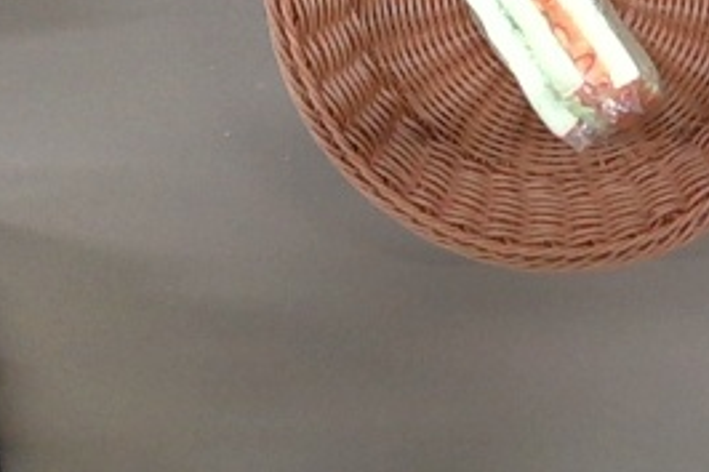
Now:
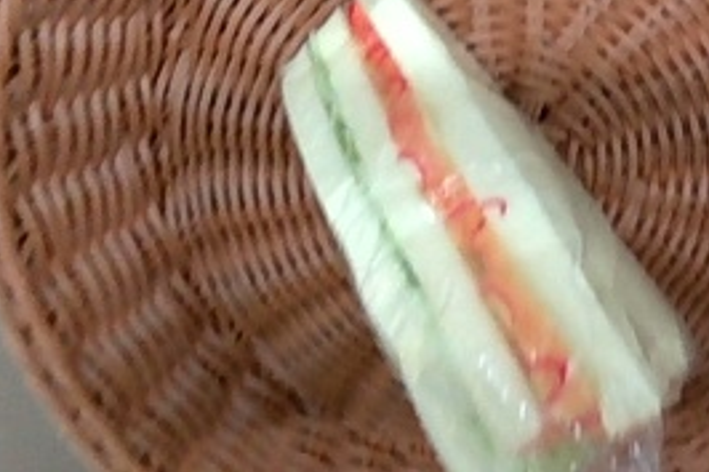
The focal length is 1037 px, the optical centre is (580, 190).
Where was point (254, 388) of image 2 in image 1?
[408, 123]
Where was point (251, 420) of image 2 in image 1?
[408, 139]
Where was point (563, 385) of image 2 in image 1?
[593, 65]
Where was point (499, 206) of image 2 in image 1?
out of view
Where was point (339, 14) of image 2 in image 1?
out of view
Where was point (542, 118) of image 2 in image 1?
out of view
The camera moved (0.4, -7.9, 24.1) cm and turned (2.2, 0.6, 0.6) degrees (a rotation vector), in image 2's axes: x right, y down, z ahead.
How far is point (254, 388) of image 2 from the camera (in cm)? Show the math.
Match in image 1: (408, 123)
Lens distortion: small
Without the rotation = (408, 123) rotated by (-2.2, -0.6, -0.6) degrees = (397, 165)
Parallax in y = 165 - 388 = -223 px
Pixels from centre = 165 - 190 = -25 px
Depth = (focal length * move down - pixels from centre * move ahead) / parallax = (1037 * (-7.9) - (-25) * 24.1) / (-223) = (-8192.3 - (-602.5)) / (-223) = -7589.8 / (-223) = 34.0 cm
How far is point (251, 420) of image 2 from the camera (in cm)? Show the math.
Match in image 1: (408, 139)
Lens distortion: small
Without the rotation = (408, 139) rotated by (-2.2, -0.6, -0.6) degrees = (397, 181)
Parallax in y = 181 - 420 = -239 px
Pixels from centre = 181 - 190 = -9 px
Depth = (focal length * move down - pixels from centre * move ahead) / parallax = (1037 * (-7.9) - (-9) * 24.1) / (-239) = (-8192.3 - (-216.9)) / (-239) = -7975.4 / (-239) = 33.4 cm
